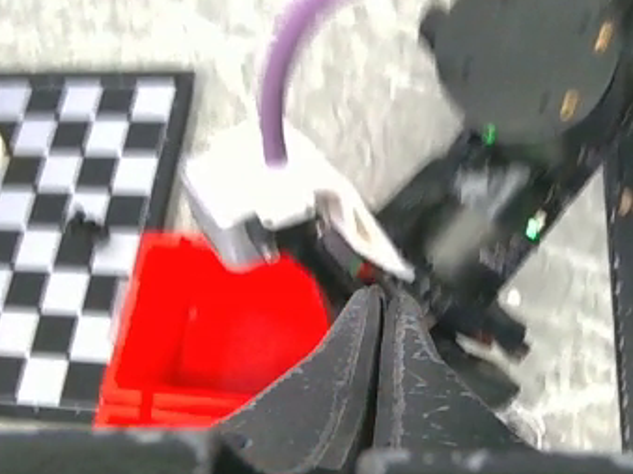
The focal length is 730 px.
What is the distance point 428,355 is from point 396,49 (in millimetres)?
578

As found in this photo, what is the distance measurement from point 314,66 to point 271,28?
0.208 feet

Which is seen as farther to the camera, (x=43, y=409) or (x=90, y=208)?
(x=90, y=208)

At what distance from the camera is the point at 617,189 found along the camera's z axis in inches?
21.61

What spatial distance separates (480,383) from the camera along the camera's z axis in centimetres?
30.9

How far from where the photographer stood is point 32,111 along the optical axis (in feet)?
2.305

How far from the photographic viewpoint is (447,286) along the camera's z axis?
0.917ft

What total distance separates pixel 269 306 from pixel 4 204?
0.847 feet

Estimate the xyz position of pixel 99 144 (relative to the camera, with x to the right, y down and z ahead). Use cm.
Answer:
(-18.7, -8.1, 66.9)

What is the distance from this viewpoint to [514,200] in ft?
0.917

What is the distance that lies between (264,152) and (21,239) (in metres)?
0.461

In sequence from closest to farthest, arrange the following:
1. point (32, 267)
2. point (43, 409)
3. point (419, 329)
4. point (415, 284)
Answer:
point (419, 329) < point (415, 284) < point (43, 409) < point (32, 267)

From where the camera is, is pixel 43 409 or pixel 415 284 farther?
pixel 43 409

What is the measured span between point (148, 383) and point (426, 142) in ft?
0.946

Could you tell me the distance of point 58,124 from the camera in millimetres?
688

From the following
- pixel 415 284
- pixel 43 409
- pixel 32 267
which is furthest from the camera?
pixel 32 267

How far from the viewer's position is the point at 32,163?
679 millimetres

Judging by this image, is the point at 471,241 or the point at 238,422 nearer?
the point at 238,422

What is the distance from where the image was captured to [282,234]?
250 mm

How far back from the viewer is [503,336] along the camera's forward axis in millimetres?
305

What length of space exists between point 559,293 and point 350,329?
0.452 m

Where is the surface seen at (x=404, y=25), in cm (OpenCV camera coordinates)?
(8.1, -19.3, 65.8)

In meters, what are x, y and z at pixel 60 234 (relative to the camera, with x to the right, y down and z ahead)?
(-0.211, -0.003, 0.645)
